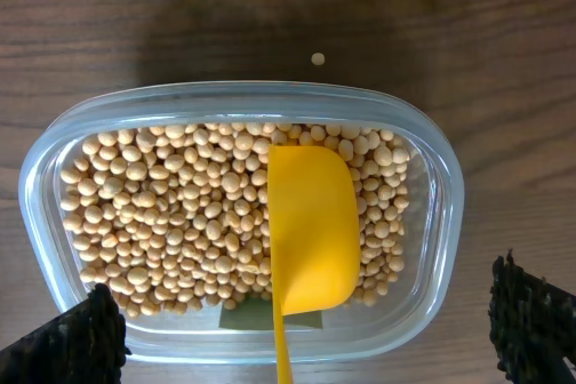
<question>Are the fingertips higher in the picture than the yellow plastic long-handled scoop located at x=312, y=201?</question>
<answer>No.</answer>
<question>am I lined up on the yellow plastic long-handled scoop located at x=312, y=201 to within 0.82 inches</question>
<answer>Yes.</answer>
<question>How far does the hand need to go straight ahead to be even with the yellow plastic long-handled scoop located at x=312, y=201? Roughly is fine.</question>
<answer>2 inches forward.</answer>
